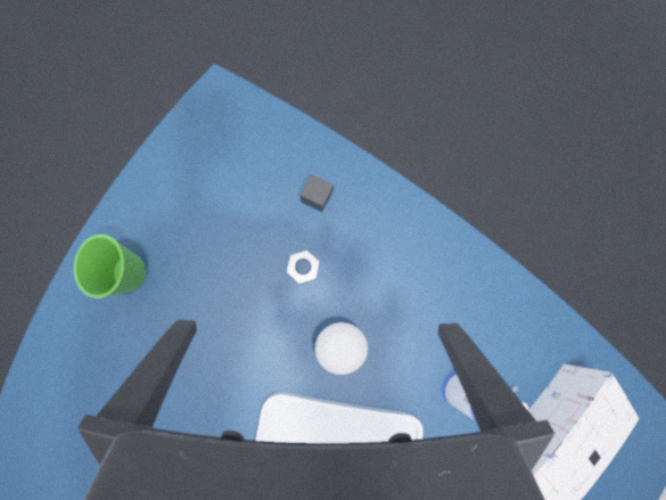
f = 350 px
Let me know the depth of the ball at pixel x=340, y=349.

34.9 centimeters.

What is the true 3D distance from the point at x=344, y=305 to the nut at pixel x=296, y=260?

7.8 centimeters.

Tell me: the point at x=27, y=131 or the cup at pixel x=105, y=268, which is nearer the camera?

The cup at pixel x=105, y=268.

